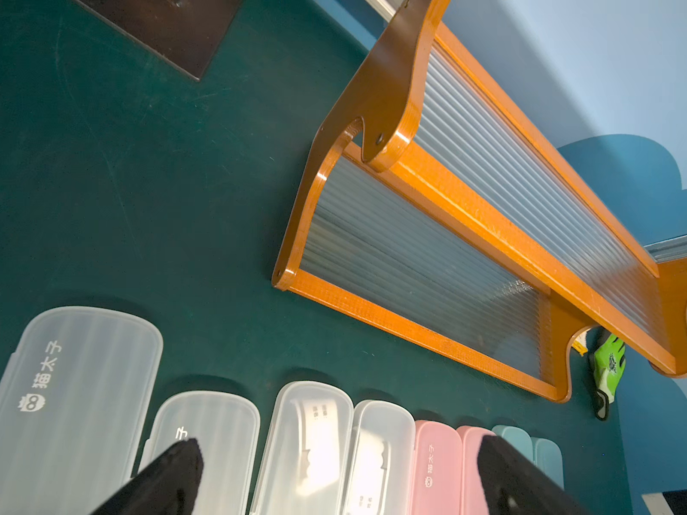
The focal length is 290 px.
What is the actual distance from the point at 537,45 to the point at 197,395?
529mm

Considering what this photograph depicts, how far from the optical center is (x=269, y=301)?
0.850 feet

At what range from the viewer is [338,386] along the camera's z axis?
0.28 meters

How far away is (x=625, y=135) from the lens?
17.73 inches

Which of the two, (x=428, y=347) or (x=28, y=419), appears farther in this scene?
(x=428, y=347)

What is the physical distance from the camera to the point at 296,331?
266 millimetres

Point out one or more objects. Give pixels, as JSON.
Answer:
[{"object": "clear cases", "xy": [62, 402]}]

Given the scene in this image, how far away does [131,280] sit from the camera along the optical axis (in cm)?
21.0

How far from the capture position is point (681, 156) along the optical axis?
458mm

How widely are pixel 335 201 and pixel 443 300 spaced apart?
0.585ft

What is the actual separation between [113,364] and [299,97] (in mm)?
292

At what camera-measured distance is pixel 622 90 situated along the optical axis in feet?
1.32

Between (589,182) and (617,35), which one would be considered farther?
(589,182)

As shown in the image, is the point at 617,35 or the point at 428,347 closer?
the point at 428,347

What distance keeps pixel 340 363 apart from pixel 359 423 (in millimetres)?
54

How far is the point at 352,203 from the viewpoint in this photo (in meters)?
0.32

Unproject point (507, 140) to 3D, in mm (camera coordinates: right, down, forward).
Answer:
(139, -91, 249)

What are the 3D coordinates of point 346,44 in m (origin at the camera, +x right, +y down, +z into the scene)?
(0.004, -0.261, 0.393)
